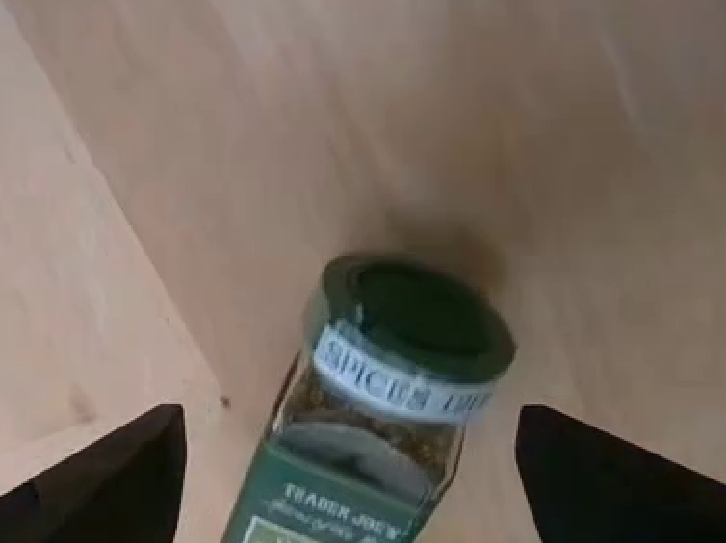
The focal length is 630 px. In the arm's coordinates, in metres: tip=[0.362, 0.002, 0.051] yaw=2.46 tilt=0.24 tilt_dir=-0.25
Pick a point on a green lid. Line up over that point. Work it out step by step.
Green lid: pixel (422, 322)
Going straight down, the gripper lands at: (364, 402)
Gap right in the picture ≈ 0.009 m
Gap up in the picture ≈ 0.013 m
Picture right, in the arm's axes = (cos(yaw), sin(yaw)) = (cos(2.46), sin(2.46)) = (-0.777, 0.630)
Picture up, in the arm's axes = (-sin(yaw), cos(yaw)) = (-0.630, -0.777)
Move = gap right · picture right + gap up · picture up = 0.009 · (-0.777, 0.630) + 0.013 · (-0.630, -0.777) = (-0.015, -0.004) m
Target = tip + move = (0.362, 0.002) + (-0.015, -0.004) = (0.347, -0.002) m
Distance to move = √((-0.015)² + (-0.004)²) = 0.016 m
Lined up before moving (within 0.02 m)? 0.016 < 0.02, so yes
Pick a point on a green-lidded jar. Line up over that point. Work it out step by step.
Green-lidded jar: pixel (405, 355)
Going straight down, the gripper lands at: (364, 402)
Gap right in the picture ≈ 0.007 m
Gap up in the picture ≈ 0.011 m
Picture right, in the arm's axes = (cos(yaw), sin(yaw)) = (cos(2.46), sin(2.46)) = (-0.777, 0.630)
Picture up, in the arm's axes = (-sin(yaw), cos(yaw)) = (-0.630, -0.777)
Move = gap right · picture right + gap up · picture up = 0.007 · (-0.777, 0.630) + 0.011 · (-0.630, -0.777) = (-0.012, -0.004) m
Target = tip + move = (0.362, 0.002) + (-0.012, -0.004) = (0.350, -0.002) m
Distance to move = √((-0.012)² + (-0.004)²) = 0.013 m
Lined up before moving (within 0.02 m)? 0.013 < 0.02, so yes
